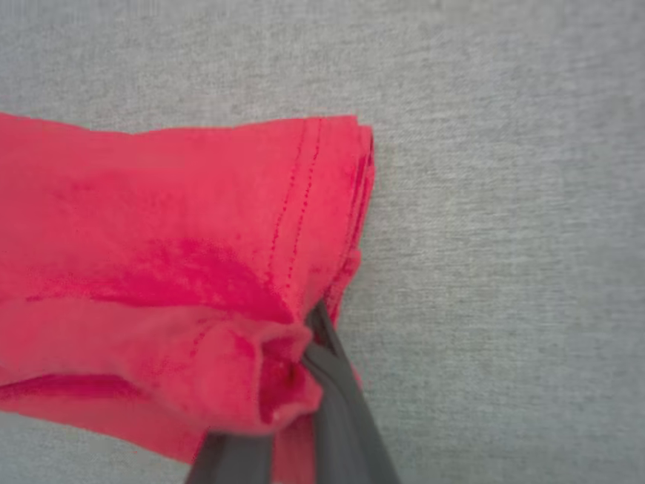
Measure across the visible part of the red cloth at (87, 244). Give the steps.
Actual size ≈ 12.1 cm
Endpoints: (86, 428), (89, 131)
Apparent size = √((89 − 86)² + (428 − 131)²) = 297 px
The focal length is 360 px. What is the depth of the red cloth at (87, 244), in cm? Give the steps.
Depth = focal length × actual size ÷ apparent size = 360 × 12.1 ÷ 297 = 14.7 cm
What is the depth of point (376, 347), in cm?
12.4
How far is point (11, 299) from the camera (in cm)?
15.0
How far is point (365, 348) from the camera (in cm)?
12.5
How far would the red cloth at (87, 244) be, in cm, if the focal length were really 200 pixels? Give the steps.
Depth = focal length × actual size ÷ apparent size = 200 × 12.1 ÷ 297 = 8.1 cm
